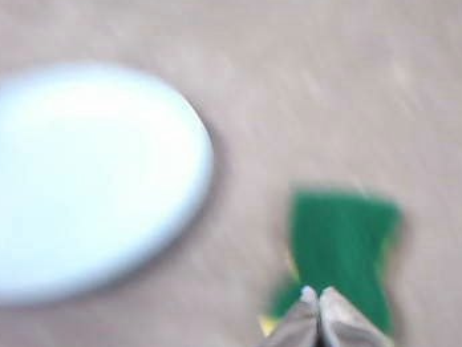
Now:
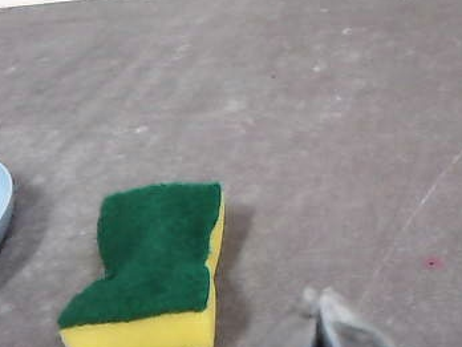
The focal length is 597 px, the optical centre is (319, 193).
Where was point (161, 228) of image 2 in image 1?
[350, 245]
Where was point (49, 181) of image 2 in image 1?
[228, 128]
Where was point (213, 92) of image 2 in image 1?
[379, 48]
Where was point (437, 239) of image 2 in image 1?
out of view
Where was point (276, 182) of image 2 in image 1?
[439, 190]
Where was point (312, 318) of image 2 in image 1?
on the gripper
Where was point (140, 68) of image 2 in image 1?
out of view
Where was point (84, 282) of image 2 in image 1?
[267, 258]
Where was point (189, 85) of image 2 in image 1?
[355, 31]
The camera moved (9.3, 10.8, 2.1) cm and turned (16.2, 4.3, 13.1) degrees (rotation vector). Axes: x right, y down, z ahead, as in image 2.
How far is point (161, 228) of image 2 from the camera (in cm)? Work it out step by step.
Match in image 1: (350, 245)
Lens distortion: small
Corrected for the turn = (350, 245) rotated by (-16.2, -4.3, -13.1) degrees = (338, 419)
Shift in y = 419 - 228 = 191 px
Pixels from centre = 419 - 193 = 226 px
Depth = (focal length * move down - pixels from centre * move ahead) / shift = (597 * 10.8 - 226 * 2.1) / 191 = (6447.6 - 474.6) / 191 = 5973 / 191 = 31.3 cm
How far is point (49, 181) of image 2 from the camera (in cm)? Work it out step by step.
Match in image 1: (228, 128)
Lens distortion: small
Corrected for the turn = (228, 128) rotated by (-16.2, -4.3, -13.1) degrees = (187, 326)
Shift in y = 326 - 181 = 145 px
Pixels from centre = 326 - 193 = 133 px
Depth = (focal length * move down - pixels from centre * move ahead) / shift = (597 * 10.8 - 133 * 2.1) / 145 = (6447.6 - 279.3) / 145 = 6168.3 / 145 = 42.5 cm
